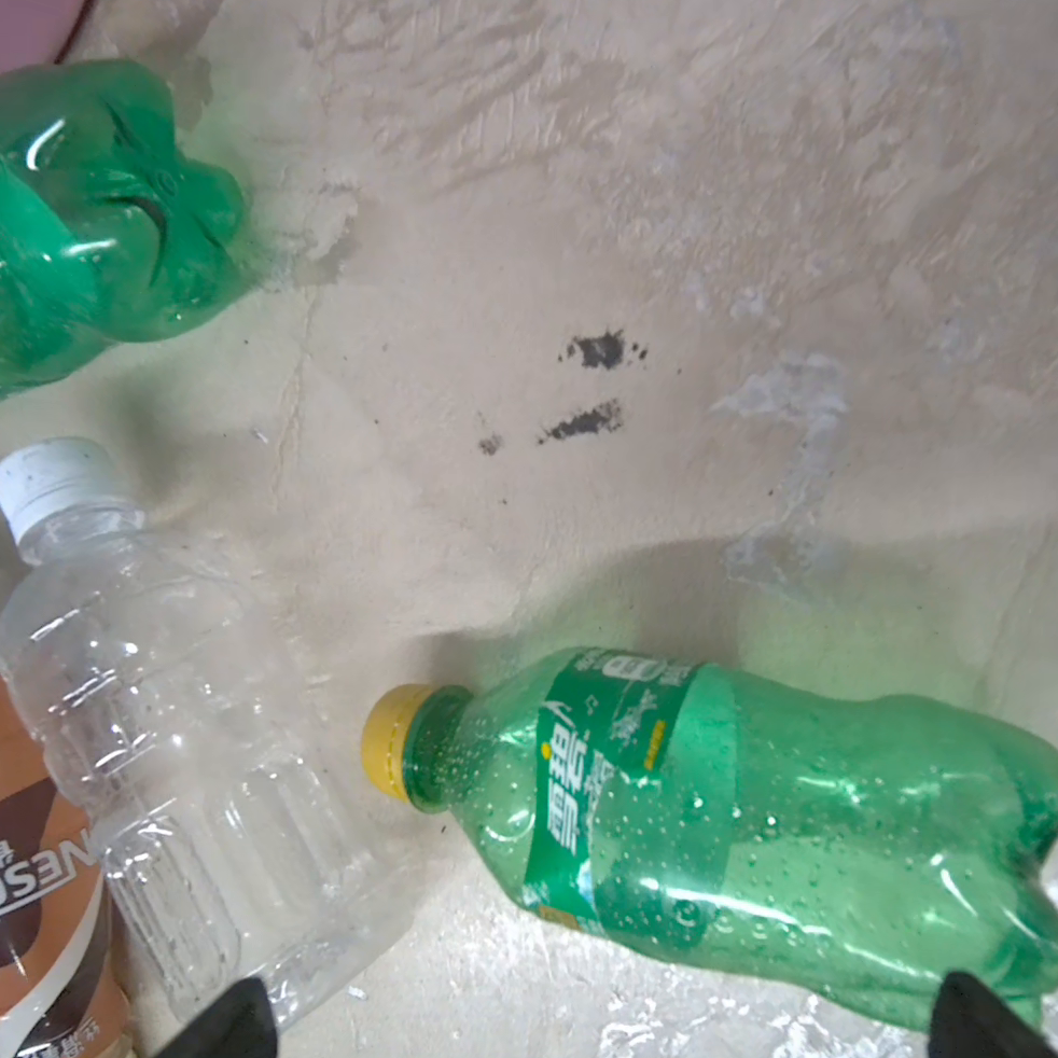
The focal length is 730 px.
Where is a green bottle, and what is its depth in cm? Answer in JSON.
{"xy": [745, 825], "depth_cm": 13.4}
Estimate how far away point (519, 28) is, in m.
0.189
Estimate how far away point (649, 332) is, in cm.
18.8
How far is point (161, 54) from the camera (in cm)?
22.0
